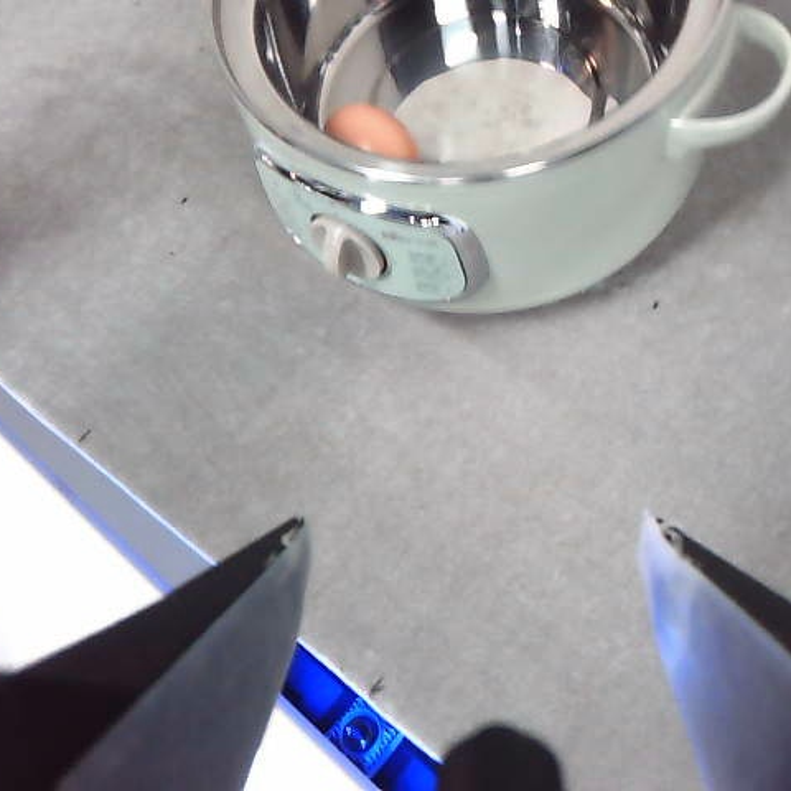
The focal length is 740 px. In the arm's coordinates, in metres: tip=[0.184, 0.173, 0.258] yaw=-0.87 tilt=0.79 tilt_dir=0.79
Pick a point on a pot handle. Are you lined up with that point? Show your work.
Pot handle: pixel (757, 25)
Going straight down, the gripper lands at: (528, 650)
Error right in the picture: about 0.108 m
Error up in the picture: about 0.249 m
Picture right, in the arm's axes = (cos(yaw), sin(yaw)) = (cos(-0.87), sin(-0.87)) = (0.645, -0.764)
Picture up, in the arm's axes = (-sin(yaw), cos(yaw)) = (0.764, 0.645)
Move = error right * picture right + error up * picture up = 0.108 * (0.645, -0.764) + 0.249 * (0.764, 0.645) = (0.260, 0.078) m
Target = tip + move = (0.184, 0.173) + (0.260, 0.078) = (0.444, 0.251) m
Length of the move = sqrt(0.260^2 + 0.078^2) = 0.271 m
Lined up (within 0.02 m)? 0.271 >= 0.02, so no
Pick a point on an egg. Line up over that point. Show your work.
Egg: pixel (365, 127)
Going straight down, the gripper lands at: (528, 650)
Error right in the picture: about -0.076 m
Error up in the picture: about 0.243 m
Picture right, in the arm's axes = (cos(yaw), sin(yaw)) = (cos(-0.87), sin(-0.87)) = (0.645, -0.764)
Picture up, in the arm's axes = (-sin(yaw), cos(yaw)) = (0.764, 0.645)
Move = error right * picture right + error up * picture up = -0.076 * (0.645, -0.764) + 0.243 * (0.764, 0.645) = (0.137, 0.215) m
Target = tip + move = (0.184, 0.173) + (0.137, 0.215) = (0.321, 0.388) m
Length of the move = sqrt(0.137^2 + 0.215^2) = 0.255 m
Already lined up (within 0.02 m)? 0.255 >= 0.02, so no
